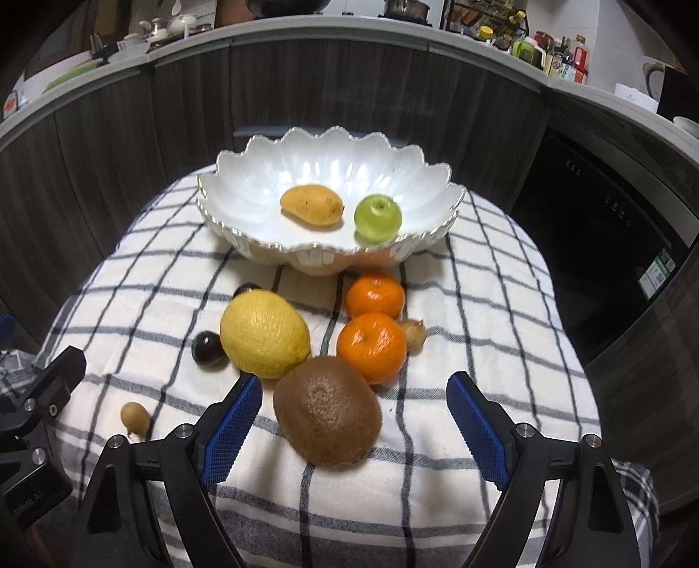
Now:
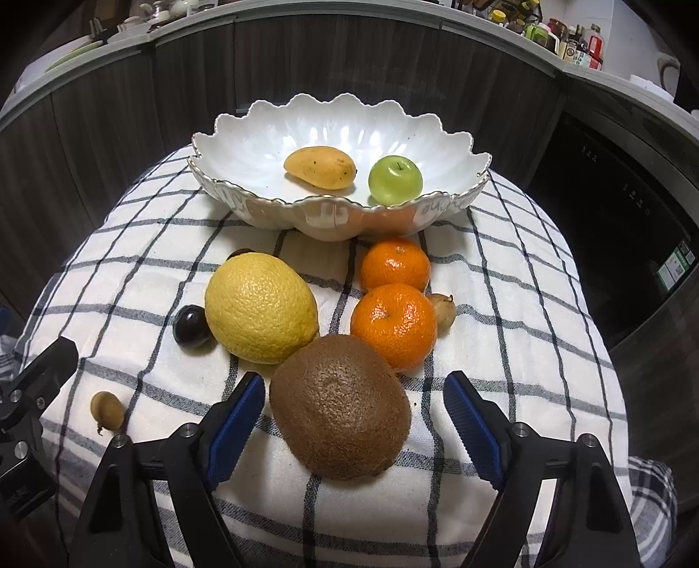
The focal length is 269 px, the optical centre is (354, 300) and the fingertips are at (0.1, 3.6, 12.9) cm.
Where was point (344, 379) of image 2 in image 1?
[327, 388]
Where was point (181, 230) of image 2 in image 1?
[190, 261]
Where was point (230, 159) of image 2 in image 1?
[232, 196]
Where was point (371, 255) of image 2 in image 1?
[354, 287]
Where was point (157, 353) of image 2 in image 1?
[178, 370]
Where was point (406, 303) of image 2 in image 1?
[379, 329]
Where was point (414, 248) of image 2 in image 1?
[390, 281]
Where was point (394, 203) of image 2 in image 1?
[373, 243]
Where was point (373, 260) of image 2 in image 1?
[356, 292]
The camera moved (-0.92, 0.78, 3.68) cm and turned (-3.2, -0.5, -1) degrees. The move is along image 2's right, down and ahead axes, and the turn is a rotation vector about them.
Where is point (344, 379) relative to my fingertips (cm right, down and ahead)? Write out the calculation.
In image 1: (327, 388)
Lens distortion: small
Without the rotation = (327, 388) rotated by (3.2, 0.5, 1) degrees = (328, 371)
Disparity in x = 328 - 344 = -16 px
Pixels from centre = 328 - 354 = -26 px
Depth = (focal length * move right - pixels from centre * move ahead) / disparity = (269 * (-0.92) - (-26) * 3.68) / (-16) = (-247.48 - (-95.68)) / (-16) = -151.8 / (-16) = 9.5 cm
Right of the camera = (x - centre x) * depth / focal length = (344 - 354) * 9.5 / 269 = -0.4 cm
Down from the camera = (y - centre y) * depth / focal length = (379 - 300) * 9.5 / 269 = 2.8 cm
Offset = (right, down, depth) - fingertips = (-0.4, 2.8, 9.5) - (0.1, 3.6, 12.9) = (-0.5, -0.8, -3.4) cm
Would closing now pinch that exact spot? maybe
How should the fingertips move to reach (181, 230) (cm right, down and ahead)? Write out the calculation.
In image 1: (190, 261)
Lens distortion: too large to triangulate
Depth by eye ~ 20.2 cm
Right of the camera ~ -15.7 cm
Down from the camera ~ -6.4 cm
Offset = (right, down, depth) - fingertips = (-15.7, -6.4, 20.2) - (0.1, 3.6, 12.9) = (-15.8, -10.0, 7.3) cm
Would closing now pinch that exact spot? no
